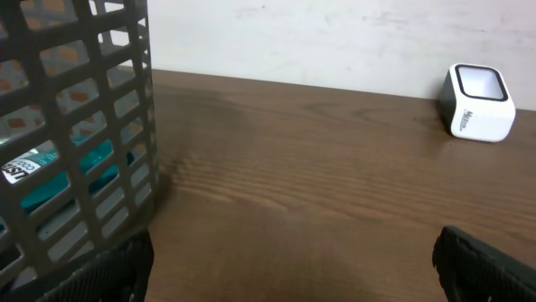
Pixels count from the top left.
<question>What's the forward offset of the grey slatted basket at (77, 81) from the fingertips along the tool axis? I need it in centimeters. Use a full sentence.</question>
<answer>The along-axis distance from the fingertips to the grey slatted basket at (77, 81) works out to 9.0 centimeters.</answer>
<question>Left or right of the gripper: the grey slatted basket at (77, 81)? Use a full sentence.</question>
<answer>The grey slatted basket at (77, 81) is positioned to the gripper's left.</answer>
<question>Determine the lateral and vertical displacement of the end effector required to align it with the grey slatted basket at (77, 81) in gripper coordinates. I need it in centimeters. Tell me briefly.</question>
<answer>You'd move 12.0 centimeters to the left and 2.9 centimeters up.</answer>
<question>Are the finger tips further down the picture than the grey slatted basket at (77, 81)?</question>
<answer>Yes.</answer>
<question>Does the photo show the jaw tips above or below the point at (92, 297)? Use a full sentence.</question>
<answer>The jaw tips appear above the point at (92, 297) in the photo.</answer>
